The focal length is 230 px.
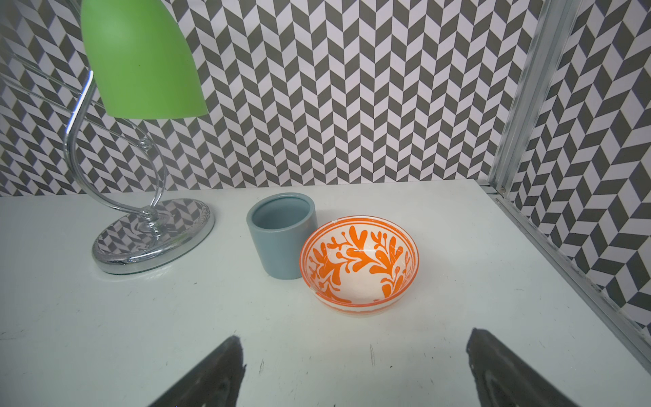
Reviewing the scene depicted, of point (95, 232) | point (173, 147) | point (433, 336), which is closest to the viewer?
point (433, 336)

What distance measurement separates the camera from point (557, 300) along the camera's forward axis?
0.246 metres

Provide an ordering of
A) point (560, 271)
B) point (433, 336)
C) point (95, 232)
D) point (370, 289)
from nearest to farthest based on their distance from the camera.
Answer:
1. point (433, 336)
2. point (370, 289)
3. point (560, 271)
4. point (95, 232)

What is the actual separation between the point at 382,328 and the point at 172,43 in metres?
0.318

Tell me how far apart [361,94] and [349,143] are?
8.5 cm

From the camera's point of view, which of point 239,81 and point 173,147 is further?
point 173,147

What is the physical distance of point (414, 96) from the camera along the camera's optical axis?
406mm

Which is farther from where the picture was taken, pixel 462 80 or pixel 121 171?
pixel 121 171

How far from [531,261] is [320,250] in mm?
272

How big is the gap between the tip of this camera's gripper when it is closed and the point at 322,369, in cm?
12.4

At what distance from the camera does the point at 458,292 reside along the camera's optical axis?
0.829ft

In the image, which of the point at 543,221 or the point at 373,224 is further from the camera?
the point at 543,221

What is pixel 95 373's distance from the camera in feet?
0.651

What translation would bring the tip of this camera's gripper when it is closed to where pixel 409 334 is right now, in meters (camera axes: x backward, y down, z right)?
(-0.120, 0.058, 0.064)

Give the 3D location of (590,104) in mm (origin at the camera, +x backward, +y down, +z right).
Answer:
(-291, -126, 325)

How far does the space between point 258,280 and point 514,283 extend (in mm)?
299

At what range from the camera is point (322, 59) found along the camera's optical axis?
0.381 m

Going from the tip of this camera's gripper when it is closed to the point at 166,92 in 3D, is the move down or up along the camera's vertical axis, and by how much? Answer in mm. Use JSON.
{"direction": "up", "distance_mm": 154}

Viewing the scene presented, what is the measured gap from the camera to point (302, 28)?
0.361 metres

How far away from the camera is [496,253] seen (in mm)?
305

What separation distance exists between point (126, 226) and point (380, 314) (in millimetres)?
373

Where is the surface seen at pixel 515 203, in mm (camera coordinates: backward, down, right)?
(-422, -12, 332)

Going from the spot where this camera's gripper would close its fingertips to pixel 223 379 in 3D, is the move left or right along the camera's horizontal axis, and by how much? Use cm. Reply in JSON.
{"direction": "left", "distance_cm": 4.4}

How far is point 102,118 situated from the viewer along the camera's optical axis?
0.432 meters

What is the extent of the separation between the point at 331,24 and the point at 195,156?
1.136 ft

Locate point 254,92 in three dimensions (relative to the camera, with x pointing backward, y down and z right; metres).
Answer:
(-0.405, -0.195, -0.144)

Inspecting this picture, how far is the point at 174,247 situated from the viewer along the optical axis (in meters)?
0.316
